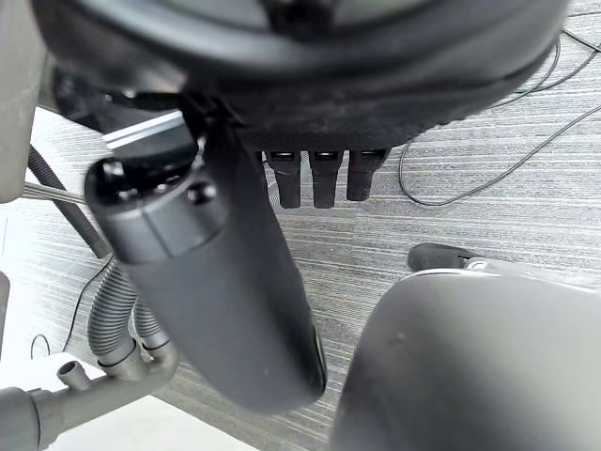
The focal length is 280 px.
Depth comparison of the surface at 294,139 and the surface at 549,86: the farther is the surface at 549,86.
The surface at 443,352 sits 77 mm from the camera.
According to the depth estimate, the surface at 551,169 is 490 mm from the camera.
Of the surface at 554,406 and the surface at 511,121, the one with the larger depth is the surface at 511,121.
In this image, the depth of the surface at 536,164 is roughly 499 mm.
